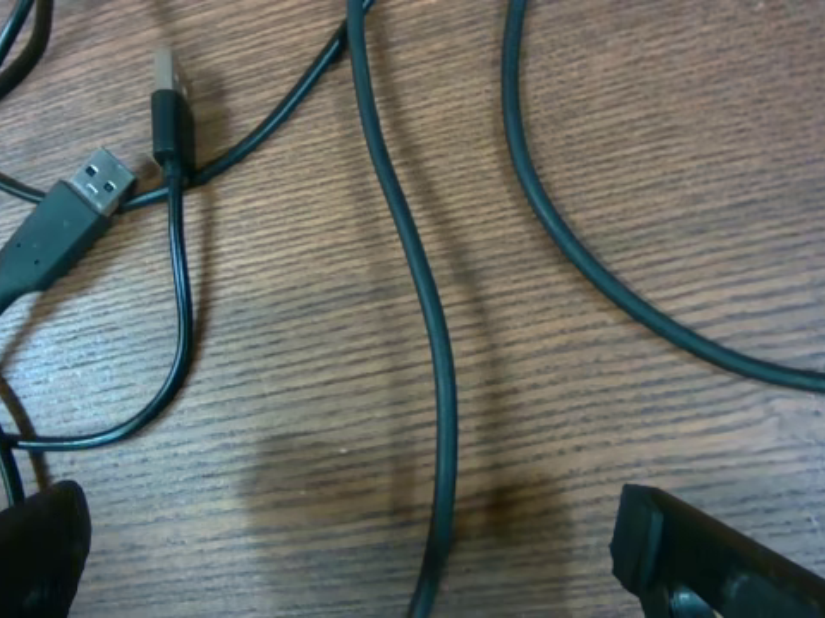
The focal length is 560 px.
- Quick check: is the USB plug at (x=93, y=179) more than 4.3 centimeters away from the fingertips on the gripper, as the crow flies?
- yes
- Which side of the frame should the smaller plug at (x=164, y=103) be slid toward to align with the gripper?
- right
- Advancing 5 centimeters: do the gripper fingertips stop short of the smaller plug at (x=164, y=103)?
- yes
